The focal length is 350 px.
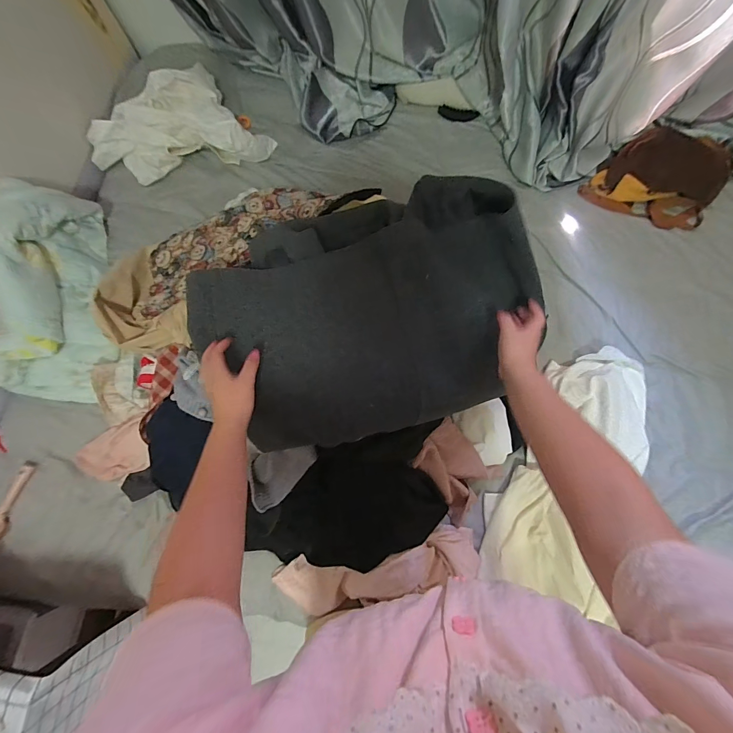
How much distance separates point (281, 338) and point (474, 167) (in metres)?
0.803

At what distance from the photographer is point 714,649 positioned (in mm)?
183

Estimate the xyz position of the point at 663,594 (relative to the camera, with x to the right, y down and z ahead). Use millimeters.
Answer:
(195, 150, 229)

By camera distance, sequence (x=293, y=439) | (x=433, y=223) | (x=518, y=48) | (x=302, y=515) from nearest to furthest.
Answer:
(x=293, y=439) → (x=433, y=223) → (x=302, y=515) → (x=518, y=48)

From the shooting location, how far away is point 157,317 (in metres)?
0.678

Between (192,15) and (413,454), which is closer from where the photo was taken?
(413,454)

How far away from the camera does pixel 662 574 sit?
24.6 centimetres

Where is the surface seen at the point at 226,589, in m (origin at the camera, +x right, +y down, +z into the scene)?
(-0.137, 0.218, 0.339)

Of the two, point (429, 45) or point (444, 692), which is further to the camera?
point (429, 45)

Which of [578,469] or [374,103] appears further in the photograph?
[374,103]

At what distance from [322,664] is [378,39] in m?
1.252

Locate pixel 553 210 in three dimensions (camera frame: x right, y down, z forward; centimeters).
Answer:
(51.3, -42.7, 95.2)

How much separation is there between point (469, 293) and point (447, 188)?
0.595 feet

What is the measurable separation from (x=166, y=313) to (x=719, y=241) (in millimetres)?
1333

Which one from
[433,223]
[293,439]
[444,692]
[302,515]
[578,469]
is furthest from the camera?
[302,515]

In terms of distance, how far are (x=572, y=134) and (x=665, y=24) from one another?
8.81 inches

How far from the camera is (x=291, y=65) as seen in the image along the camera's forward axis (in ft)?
3.211

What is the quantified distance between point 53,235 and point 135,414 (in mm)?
441

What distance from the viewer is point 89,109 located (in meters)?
0.958

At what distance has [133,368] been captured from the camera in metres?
0.824

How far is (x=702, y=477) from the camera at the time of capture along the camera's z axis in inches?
31.07

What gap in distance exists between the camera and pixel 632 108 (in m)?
0.845

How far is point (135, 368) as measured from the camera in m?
0.826
